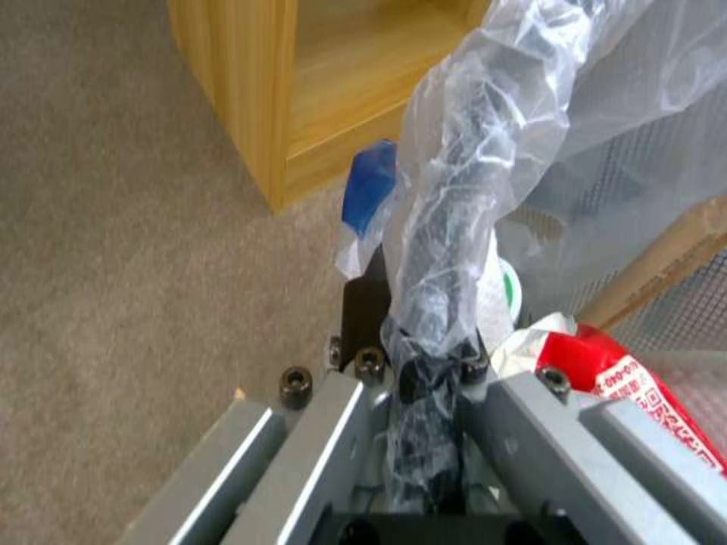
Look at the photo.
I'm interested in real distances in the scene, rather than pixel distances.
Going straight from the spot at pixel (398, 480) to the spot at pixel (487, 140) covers 8 centimetres.
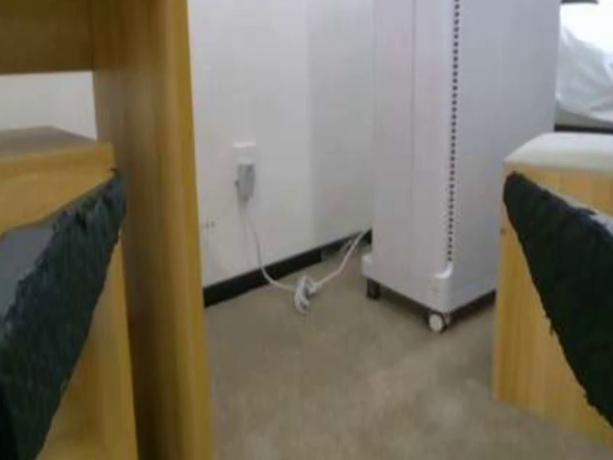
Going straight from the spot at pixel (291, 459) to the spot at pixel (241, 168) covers 80 centimetres.
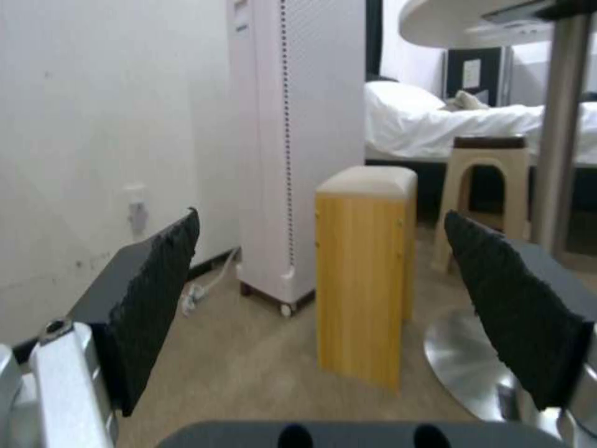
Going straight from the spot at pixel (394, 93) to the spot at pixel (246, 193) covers 140 centimetres.
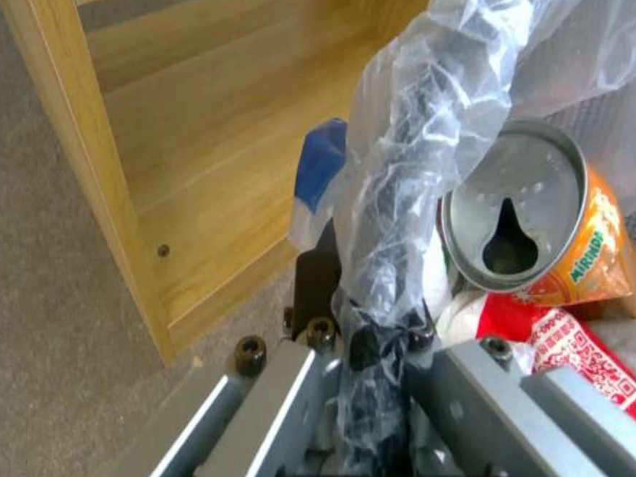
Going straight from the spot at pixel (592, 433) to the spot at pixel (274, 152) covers 49 centimetres.
